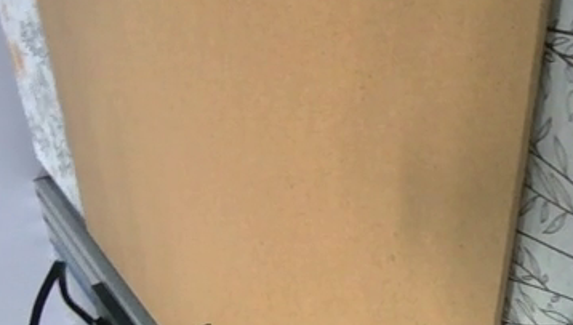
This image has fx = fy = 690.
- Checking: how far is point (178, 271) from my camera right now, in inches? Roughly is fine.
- Approximately 15 inches.
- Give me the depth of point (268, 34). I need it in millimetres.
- Approximately 226 millimetres.
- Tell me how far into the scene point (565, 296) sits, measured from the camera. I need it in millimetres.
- Approximately 137 millimetres.
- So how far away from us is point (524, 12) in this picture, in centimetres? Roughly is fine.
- Approximately 13 centimetres.
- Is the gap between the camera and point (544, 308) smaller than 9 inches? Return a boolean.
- True
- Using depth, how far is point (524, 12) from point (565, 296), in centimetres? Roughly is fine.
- Approximately 6 centimetres.
